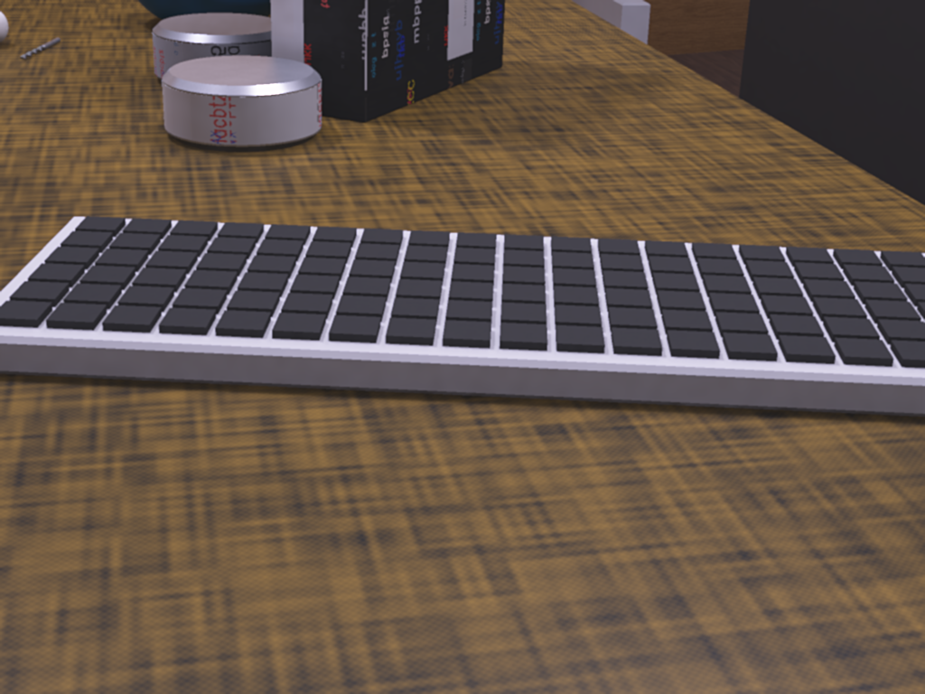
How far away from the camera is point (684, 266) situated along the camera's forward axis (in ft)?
1.735

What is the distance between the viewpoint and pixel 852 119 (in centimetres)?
120.2

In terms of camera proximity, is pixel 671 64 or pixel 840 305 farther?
pixel 671 64

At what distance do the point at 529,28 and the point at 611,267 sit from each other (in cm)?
59.5

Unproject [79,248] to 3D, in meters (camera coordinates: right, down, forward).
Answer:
(-0.146, -0.038, 0.525)

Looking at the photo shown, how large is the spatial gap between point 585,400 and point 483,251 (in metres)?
0.104

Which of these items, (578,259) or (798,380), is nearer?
(798,380)

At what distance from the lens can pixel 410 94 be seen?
0.827 meters

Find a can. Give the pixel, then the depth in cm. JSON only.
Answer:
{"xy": [242, 103], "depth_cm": 70.7}

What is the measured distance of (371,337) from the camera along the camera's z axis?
0.457 meters

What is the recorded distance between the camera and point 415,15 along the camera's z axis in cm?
81.3

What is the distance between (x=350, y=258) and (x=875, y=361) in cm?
20.1

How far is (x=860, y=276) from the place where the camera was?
524 millimetres

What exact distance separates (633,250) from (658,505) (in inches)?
6.83

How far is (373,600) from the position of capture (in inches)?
13.53

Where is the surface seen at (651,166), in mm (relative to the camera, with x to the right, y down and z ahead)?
(99, -95, 720)

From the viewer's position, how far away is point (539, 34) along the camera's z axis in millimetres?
1054
